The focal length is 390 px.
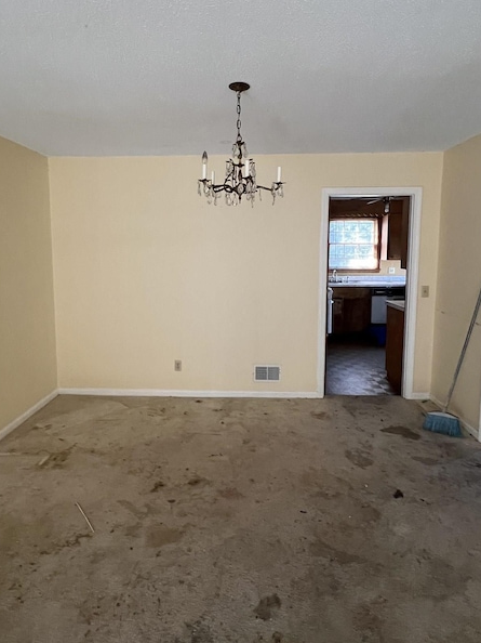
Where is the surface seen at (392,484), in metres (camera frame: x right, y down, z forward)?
(1.00, 1.05, 2.74)

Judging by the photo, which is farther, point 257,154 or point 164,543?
point 257,154

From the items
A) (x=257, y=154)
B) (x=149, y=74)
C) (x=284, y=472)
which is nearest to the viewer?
(x=149, y=74)

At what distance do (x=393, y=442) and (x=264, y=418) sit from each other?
3.59ft

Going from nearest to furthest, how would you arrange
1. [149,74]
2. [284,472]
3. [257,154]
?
1. [149,74]
2. [284,472]
3. [257,154]

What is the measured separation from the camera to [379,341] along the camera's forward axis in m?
6.71

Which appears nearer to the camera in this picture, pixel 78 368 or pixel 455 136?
pixel 455 136

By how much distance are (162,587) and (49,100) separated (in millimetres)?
2748

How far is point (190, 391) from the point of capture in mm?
4201

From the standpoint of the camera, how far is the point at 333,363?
18.1 ft

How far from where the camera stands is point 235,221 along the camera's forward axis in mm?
3844

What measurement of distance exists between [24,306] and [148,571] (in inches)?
99.0

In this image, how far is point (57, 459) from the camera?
3.02 metres

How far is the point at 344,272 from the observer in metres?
7.40

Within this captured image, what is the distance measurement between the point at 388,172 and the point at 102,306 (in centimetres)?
318

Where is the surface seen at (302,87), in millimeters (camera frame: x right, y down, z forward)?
(351, -1343, 2126)

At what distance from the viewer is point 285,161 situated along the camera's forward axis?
372cm

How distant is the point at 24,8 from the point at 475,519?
11.0 feet

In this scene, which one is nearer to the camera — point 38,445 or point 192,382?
point 38,445

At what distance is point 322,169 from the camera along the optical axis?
3.74 meters

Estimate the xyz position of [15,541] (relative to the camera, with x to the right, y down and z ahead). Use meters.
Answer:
(-1.20, 1.16, 2.21)

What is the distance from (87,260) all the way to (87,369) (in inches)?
45.5

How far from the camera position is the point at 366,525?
7.72ft
